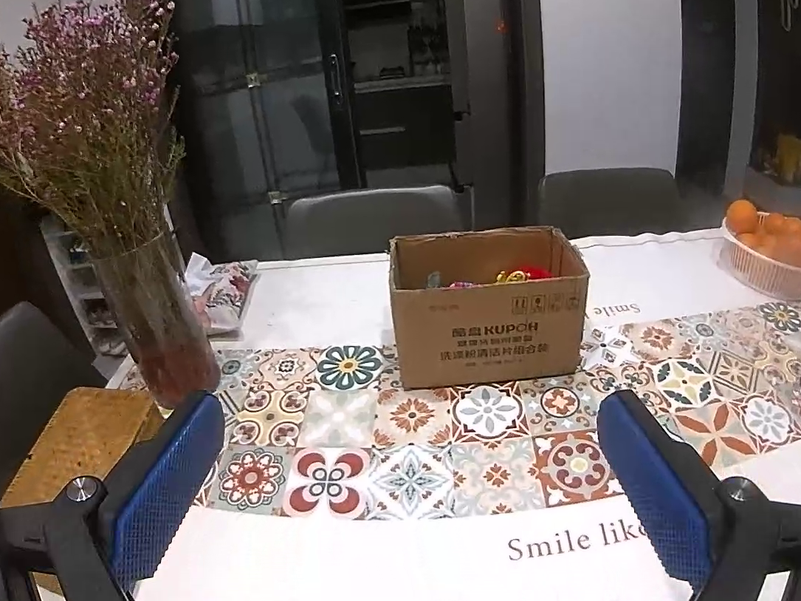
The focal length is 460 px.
**Question:** Please work out how wide the open-topped cardboard box near (490, 324) is. (in m) Answer in a sentence.
**Answer:** Side to side, the width of the open-topped cardboard box near (490, 324) is about 0.228 metres.

**Question:** dist the open-topped cardboard box near (490, 324) to the floral pouch near (228, 295) (m)? Answer in a sentence.
**Answer:** In the real scene, the open-topped cardboard box near (490, 324) and the floral pouch near (228, 295) are separated by 0.461 metres, point to point.

**Question:** Out of the woven yellow box near (80, 443) and the floral pouch near (228, 295), which is closer in? Answer in a sentence.
**Answer:** Comparing how far the woven yellow box near (80, 443) and the floral pouch near (228, 295) are from the camera, the nearer is the woven yellow box.

